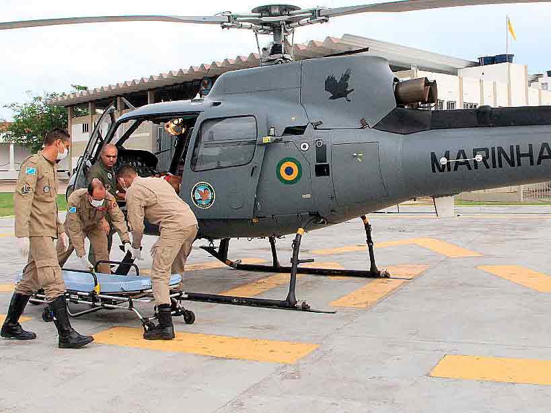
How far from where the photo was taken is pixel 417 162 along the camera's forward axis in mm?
6966

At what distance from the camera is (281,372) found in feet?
15.6

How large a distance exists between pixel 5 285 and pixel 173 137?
3165mm

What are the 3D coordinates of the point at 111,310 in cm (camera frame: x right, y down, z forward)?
(-188, 119, 722)

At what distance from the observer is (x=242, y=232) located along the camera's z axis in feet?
25.1

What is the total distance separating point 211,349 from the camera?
217 inches

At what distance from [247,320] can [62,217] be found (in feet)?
57.1

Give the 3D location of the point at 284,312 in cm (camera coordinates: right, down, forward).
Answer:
(10, 117, 690)

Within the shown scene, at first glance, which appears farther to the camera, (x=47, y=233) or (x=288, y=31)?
(x=288, y=31)

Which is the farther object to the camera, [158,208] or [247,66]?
[247,66]

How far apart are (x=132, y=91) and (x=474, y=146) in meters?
33.4

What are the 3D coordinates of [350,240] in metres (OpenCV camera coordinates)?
(1.63, 0.74, 13.55)

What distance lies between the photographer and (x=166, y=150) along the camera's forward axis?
30.7 ft

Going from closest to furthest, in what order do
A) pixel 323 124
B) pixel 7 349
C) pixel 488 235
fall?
1. pixel 7 349
2. pixel 323 124
3. pixel 488 235

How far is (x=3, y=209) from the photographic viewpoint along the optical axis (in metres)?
25.8

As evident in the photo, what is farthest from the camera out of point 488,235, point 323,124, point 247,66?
point 247,66

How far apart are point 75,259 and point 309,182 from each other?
5.67 meters

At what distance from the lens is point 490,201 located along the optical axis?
28902 millimetres

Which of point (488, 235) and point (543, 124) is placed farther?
point (488, 235)

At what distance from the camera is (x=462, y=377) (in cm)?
448

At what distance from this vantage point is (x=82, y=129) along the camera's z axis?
1967 inches

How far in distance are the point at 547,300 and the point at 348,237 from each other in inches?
286

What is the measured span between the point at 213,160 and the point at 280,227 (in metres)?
1.15
